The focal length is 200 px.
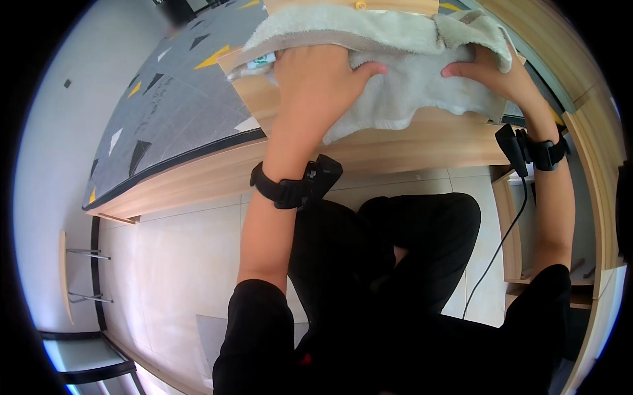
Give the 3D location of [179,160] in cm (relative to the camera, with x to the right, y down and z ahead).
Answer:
(-29.5, -10.6, 32.9)

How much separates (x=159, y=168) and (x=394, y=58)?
0.47 metres

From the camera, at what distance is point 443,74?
0.566 ft

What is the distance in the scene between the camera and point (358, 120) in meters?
0.27

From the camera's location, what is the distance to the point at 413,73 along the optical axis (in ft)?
0.56

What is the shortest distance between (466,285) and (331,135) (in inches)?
26.29

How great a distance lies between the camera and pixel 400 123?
23.1 cm

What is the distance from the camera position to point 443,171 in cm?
64.0

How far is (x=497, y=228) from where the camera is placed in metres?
0.56

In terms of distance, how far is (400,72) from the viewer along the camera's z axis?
0.17 meters

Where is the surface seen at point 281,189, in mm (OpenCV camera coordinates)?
(-42, -23, 201)

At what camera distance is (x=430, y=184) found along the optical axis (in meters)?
0.63

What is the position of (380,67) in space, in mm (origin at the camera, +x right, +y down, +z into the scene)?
(62, -157, 172)

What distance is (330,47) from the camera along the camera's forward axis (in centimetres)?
12.6

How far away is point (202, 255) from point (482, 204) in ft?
3.71
